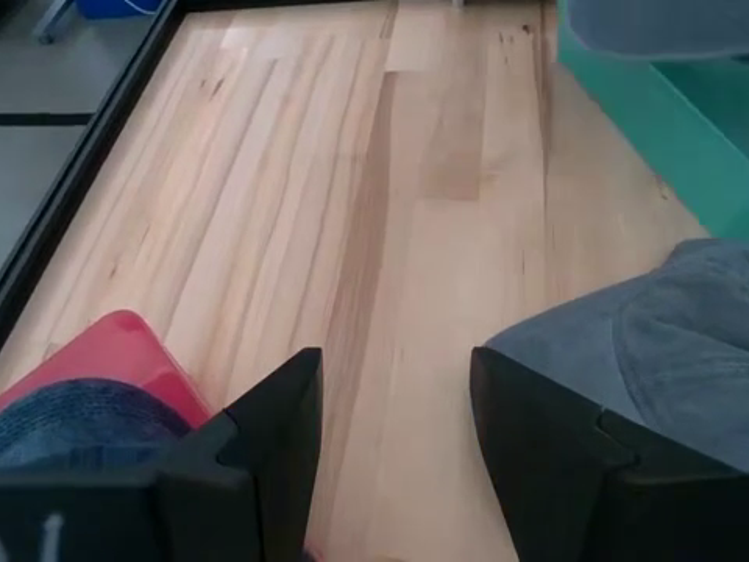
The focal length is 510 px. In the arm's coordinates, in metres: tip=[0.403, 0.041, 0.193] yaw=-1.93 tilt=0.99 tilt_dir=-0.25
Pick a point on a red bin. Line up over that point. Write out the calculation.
Red bin: at (106, 359)
Where the gripper would land: (435, 537)
Error right in the image: about -0.177 m
Error up in the image: about 0.086 m
Image right, in the arm's axes = (cos(yaw), sin(yaw)) = (cos(-1.93), sin(-1.93)) = (-0.352, -0.936)
Image up, in the arm's axes = (-sin(yaw), cos(yaw)) = (0.936, -0.352)
Move = error right * image right + error up * image up = -0.177 * (-0.352, -0.936) + 0.086 * (0.936, -0.352) = (0.143, 0.135) m
Target = tip + move = (0.403, 0.041) + (0.143, 0.135) = (0.546, 0.176) m
Length of the move = sqrt(0.143^2 + 0.135^2) = 0.197 m
Lined up before the move (within 0.02 m)? 0.197 >= 0.02, so no
